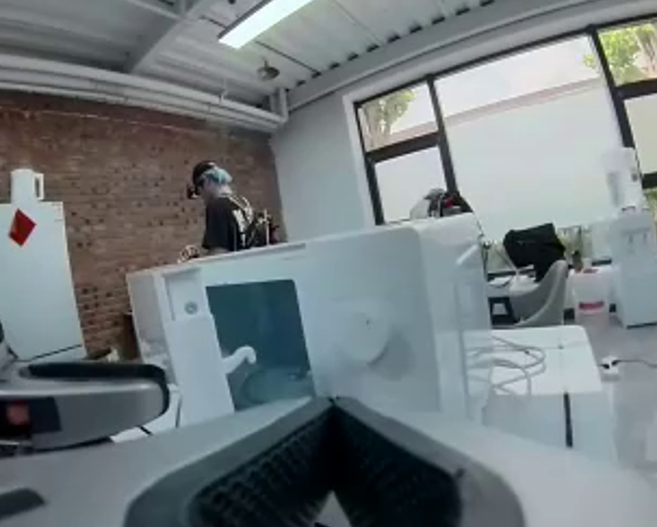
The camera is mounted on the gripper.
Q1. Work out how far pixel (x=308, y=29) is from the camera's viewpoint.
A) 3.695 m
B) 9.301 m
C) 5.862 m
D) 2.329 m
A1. D

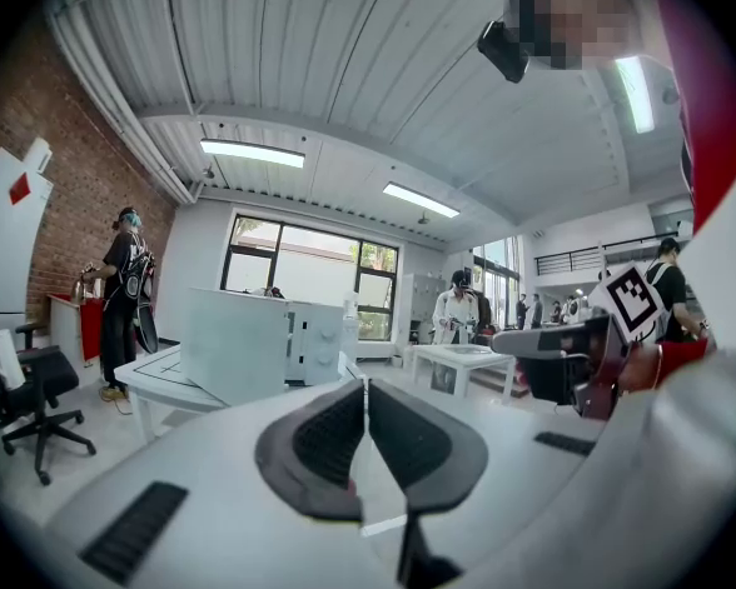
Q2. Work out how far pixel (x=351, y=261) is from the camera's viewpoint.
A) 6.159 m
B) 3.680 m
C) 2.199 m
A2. B

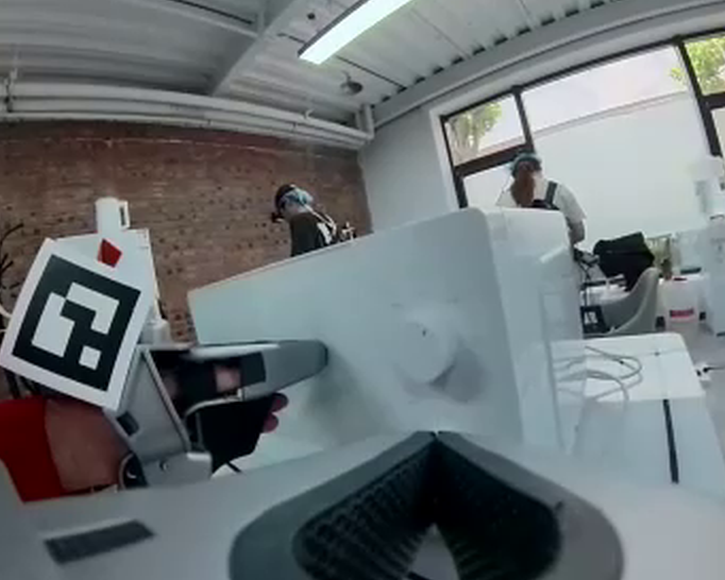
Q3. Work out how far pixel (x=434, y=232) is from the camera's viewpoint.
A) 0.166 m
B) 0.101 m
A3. A

